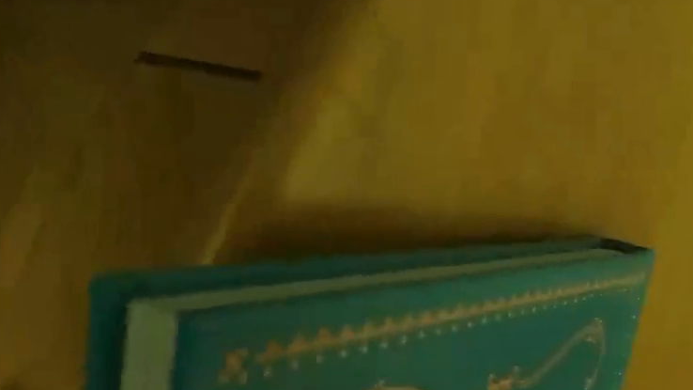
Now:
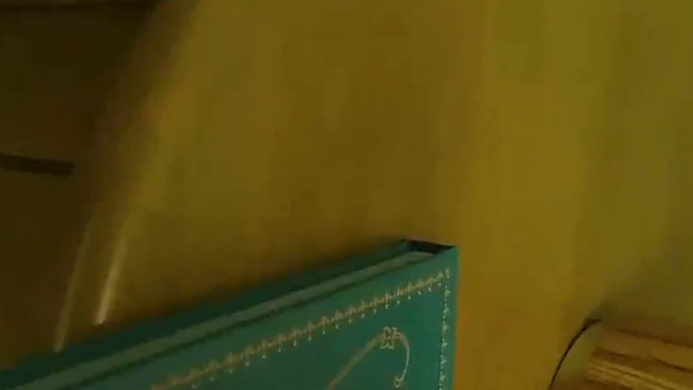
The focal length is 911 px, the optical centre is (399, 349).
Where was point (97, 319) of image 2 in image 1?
[272, 205]
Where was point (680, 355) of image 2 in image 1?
out of view
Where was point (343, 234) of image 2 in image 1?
[536, 206]
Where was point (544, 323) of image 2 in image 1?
out of view
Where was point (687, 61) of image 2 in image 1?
out of view
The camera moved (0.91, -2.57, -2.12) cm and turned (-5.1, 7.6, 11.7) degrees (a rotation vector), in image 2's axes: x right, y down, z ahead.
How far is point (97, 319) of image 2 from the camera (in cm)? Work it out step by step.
Same point in image 1: (272, 205)
Lens distortion: small
Corrected for the turn = (272, 205) rotated by (5.1, -7.6, -11.7) degrees = (106, 158)
Shift in y = 158 - 319 = -161 px
Pixels from centre = 158 - 349 = -191 px
Depth = (focal length * move down - pixels from centre * move ahead) / shift = (911 * (-2.57) - (-191) * (-2.12)) / (-161) = (-2341.27 - 404.92) / (-161) = -2746.19 / (-161) = 17.1 cm
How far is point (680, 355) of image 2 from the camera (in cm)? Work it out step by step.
Same point in image 1: out of view, so can't triangulate
Depth ~ 35.7 cm
